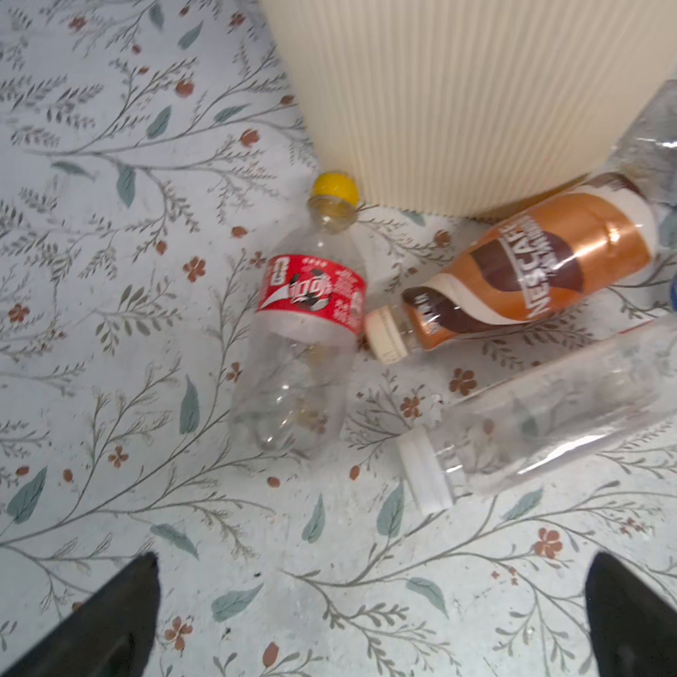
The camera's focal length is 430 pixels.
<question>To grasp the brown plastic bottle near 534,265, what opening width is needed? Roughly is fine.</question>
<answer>Around 2 inches, I'd say.</answer>
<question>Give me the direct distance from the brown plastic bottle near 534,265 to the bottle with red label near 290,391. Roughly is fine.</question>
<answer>Approximately 6 inches.</answer>
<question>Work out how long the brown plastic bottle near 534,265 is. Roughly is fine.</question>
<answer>Somewhere around 6 inches.</answer>
